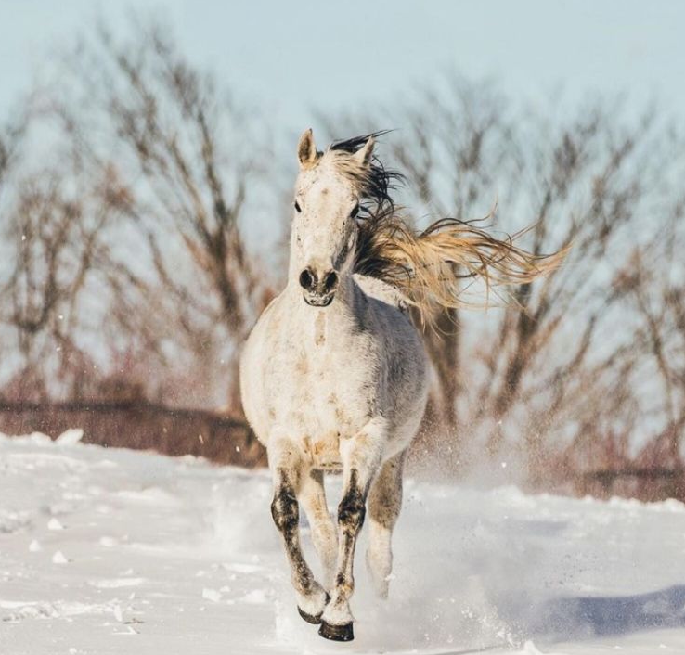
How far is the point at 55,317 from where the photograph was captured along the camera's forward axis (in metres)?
35.9

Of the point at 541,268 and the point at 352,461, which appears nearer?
the point at 352,461

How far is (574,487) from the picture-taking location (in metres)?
35.3

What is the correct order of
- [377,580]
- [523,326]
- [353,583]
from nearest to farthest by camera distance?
[353,583] < [377,580] < [523,326]

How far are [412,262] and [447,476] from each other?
16909 mm

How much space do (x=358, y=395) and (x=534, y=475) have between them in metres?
24.3

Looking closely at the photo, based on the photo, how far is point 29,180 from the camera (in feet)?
132

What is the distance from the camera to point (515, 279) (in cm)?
1391

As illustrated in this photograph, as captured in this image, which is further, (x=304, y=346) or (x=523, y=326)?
(x=523, y=326)

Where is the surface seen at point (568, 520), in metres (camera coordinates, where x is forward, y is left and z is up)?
(24.22, -2.28, -1.94)

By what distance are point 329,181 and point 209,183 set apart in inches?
1154

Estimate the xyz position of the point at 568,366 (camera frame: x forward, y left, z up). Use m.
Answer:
(38.63, -3.64, -0.63)

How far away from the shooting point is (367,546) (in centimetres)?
1233

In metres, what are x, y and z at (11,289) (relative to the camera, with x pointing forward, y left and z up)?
(37.53, 5.18, 0.59)

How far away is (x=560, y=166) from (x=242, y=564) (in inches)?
1053

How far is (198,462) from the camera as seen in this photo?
30061 mm

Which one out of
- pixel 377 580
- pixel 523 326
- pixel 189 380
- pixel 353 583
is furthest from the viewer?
pixel 523 326

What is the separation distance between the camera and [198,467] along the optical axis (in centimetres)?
2831

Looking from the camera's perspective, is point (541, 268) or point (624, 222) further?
point (624, 222)

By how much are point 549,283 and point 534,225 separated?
87.1 feet

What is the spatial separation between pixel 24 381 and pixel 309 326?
927 inches

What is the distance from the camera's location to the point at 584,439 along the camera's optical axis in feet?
118

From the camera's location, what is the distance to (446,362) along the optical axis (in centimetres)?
3831
